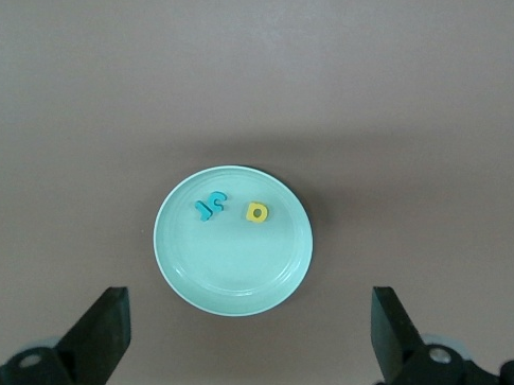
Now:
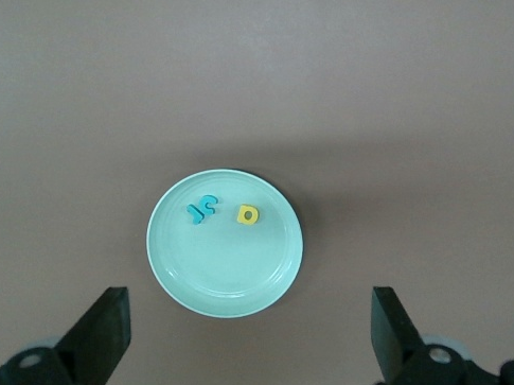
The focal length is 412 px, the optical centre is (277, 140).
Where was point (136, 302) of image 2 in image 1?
[141, 300]
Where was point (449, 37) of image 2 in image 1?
[468, 35]
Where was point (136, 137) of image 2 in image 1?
[144, 131]
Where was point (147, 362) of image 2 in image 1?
[151, 359]
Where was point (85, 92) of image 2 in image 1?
[93, 84]
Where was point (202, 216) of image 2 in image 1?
[211, 213]
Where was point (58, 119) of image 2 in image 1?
[65, 111]
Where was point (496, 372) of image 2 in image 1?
on the gripper
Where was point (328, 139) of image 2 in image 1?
[340, 137]
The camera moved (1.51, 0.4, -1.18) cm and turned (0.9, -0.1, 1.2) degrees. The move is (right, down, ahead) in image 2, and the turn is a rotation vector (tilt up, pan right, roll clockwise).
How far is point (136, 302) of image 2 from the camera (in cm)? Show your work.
Same point in image 1: (141, 300)
Lens distortion: small
With the camera's turn undone = (141, 300) rotated by (-0.9, 0.1, -1.2) degrees = (144, 310)
Disparity in x = 144 - 136 = 8 px, too small to triangulate
Estimated depth: about 55.8 cm
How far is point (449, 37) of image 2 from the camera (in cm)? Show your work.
Same point in image 1: (468, 35)
Lens distortion: small
With the camera's turn undone = (468, 35) rotated by (-0.9, 0.1, -1.2) degrees = (466, 38)
Disparity in x = 466 - 449 = 17 px
Pixels from centre = 466 - 277 = 189 px
Depth = (focal length * move right - pixels from centre * move ahead) / disparity = (412 * 1.51 - 189 * (-1.18)) / 17 = (622.12 - (-223.02)) / 17 = 845.14 / 17 = 49.7 cm
